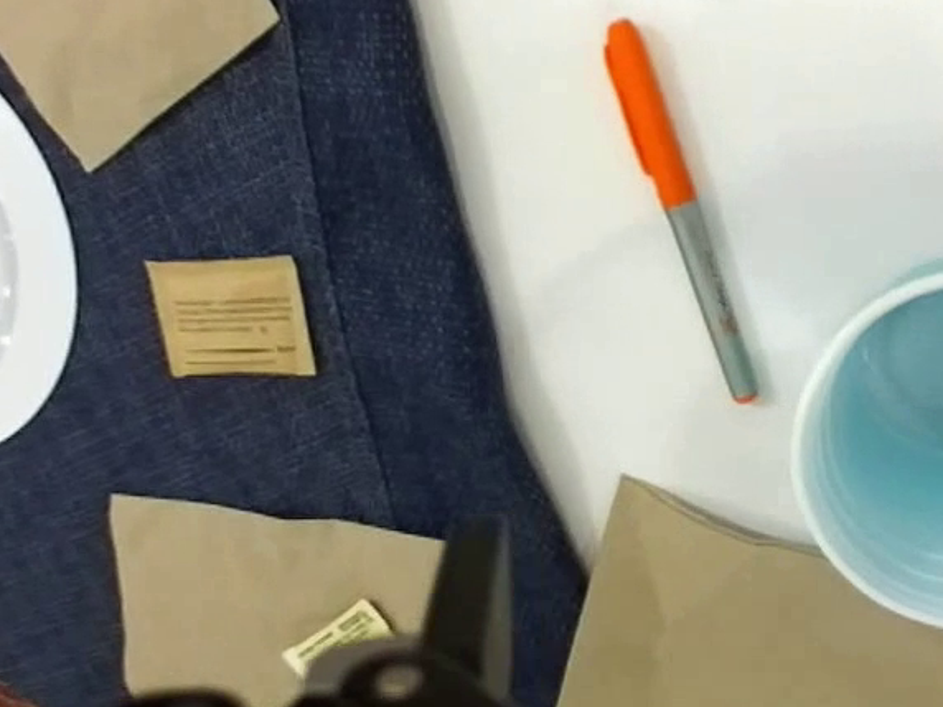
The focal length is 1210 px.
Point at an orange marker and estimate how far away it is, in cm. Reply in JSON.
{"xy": [633, 78], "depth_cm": 40.5}
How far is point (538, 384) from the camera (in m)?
0.459
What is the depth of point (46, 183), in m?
0.474
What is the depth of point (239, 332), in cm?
47.4
